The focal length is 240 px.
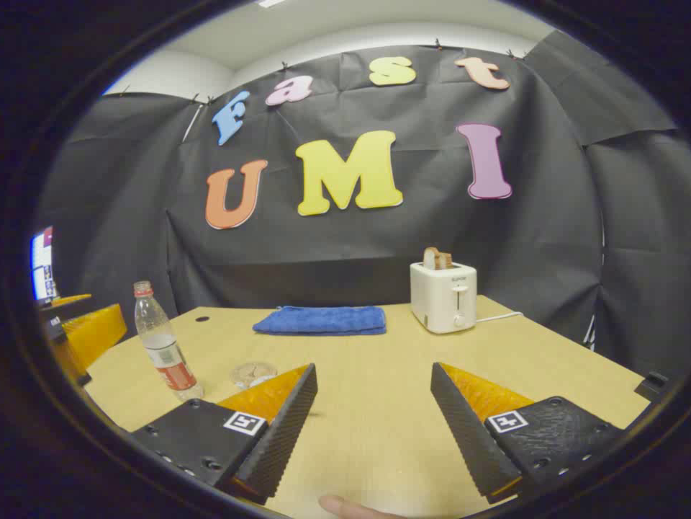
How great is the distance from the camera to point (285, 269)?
31.47 inches

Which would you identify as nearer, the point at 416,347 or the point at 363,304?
the point at 416,347

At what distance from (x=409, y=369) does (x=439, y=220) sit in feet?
1.656

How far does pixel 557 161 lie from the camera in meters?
0.460

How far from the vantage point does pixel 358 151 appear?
28.59 inches

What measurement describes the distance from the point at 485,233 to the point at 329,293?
56.8cm

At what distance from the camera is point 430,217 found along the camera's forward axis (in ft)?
2.186

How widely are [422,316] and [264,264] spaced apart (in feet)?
1.910

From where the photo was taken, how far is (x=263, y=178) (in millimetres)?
839

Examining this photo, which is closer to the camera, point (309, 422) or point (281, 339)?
point (309, 422)

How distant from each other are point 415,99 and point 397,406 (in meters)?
1.043

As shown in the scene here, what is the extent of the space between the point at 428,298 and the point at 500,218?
15.76 inches

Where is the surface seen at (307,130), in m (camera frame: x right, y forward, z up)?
(-0.171, 0.789, 0.583)

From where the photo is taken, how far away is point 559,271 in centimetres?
51.8

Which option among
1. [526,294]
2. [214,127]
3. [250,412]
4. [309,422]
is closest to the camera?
[250,412]

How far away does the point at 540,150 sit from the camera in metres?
0.485

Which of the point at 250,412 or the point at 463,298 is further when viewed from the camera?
the point at 463,298

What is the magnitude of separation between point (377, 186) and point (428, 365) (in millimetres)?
610

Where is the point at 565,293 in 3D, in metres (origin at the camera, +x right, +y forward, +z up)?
(0.732, 0.503, -0.125)

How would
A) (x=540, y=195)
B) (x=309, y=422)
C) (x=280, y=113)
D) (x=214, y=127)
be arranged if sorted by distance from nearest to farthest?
(x=309, y=422)
(x=540, y=195)
(x=280, y=113)
(x=214, y=127)

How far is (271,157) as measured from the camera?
2.754 feet

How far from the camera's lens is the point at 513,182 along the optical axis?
1.799 feet

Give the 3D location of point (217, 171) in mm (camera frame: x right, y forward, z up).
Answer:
(-628, 907, 468)
